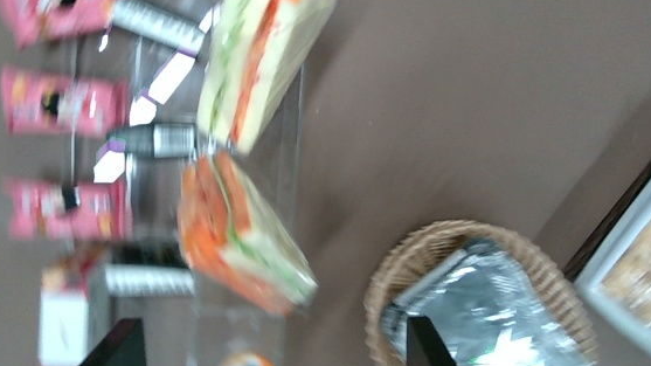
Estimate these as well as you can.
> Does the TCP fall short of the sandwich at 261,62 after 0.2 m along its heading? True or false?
false
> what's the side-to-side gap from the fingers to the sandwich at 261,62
left by 0.022 m
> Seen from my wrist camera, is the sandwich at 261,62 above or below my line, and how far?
up by 0.103 m
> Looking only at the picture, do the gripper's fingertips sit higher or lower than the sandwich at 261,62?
lower
